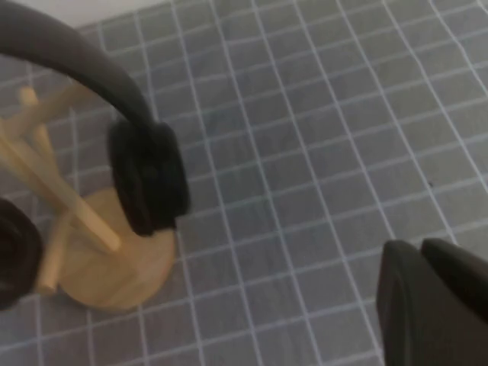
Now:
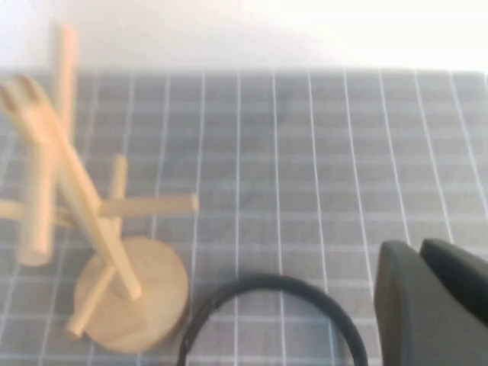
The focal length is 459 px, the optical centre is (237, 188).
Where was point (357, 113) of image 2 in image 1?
[308, 0]
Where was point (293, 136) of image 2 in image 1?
[245, 43]
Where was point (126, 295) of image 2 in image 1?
[105, 249]
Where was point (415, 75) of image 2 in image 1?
out of view
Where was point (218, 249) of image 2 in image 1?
[194, 180]
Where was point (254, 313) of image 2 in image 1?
[249, 233]
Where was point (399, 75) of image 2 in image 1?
out of view
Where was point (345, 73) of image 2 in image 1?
out of view
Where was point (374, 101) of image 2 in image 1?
out of view
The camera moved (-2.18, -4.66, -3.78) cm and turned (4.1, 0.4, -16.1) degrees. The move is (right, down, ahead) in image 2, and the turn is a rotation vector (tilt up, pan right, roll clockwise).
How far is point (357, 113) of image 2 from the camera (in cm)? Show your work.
Same point in image 1: (308, 0)
Lens distortion: small
Without the rotation = (308, 0) rotated by (-4.1, -0.4, 16.1) degrees = (347, 63)
Disparity in y = 63 - 113 = -50 px
Pixels from centre = 63 - 188 = -125 px
Depth = (focal length × move down - pixels from centre × move ahead) / disparity = (459 × (-4.66) - (-125) × (-3.78)) / (-50) = (-2138.94 - 472.5) / (-50) = -2611.44 / (-50) = 52.2 cm
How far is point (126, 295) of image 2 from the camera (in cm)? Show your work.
Same point in image 1: (105, 249)
Lens distortion: small
Without the rotation = (105, 249) rotated by (-4.1, -0.4, 16.1) degrees = (84, 242)
Disparity in y = 242 - 295 = -53 px
Pixels from centre = 242 - 188 = 54 px
Depth = (focal length × move down - pixels from centre × move ahead) / disparity = (459 × (-4.66) - 54 × (-3.78)) / (-53) = (-2138.94 - (-204.12)) / (-53) = -1934.82 / (-53) = 36.5 cm
